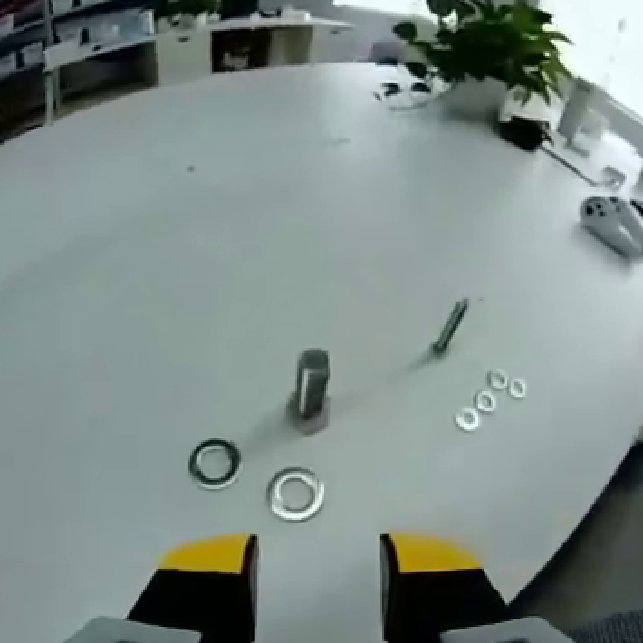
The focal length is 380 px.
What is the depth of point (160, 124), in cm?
58.3
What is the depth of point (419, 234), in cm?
40.6
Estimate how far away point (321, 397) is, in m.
0.24
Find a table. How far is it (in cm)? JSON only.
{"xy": [109, 250], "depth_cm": 36.3}
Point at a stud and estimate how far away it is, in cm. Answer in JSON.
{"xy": [310, 388], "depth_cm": 22.8}
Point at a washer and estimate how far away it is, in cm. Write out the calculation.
Location: (297, 495)
Opposite edges: (267, 495), (325, 495)
Apparent size = 325 - 267 = 58 px
Actual size: about 3.8 cm
Distance from the camera = focal length * actual size / apparent size = 380 * 3.8 / 58 = 24.9 cm
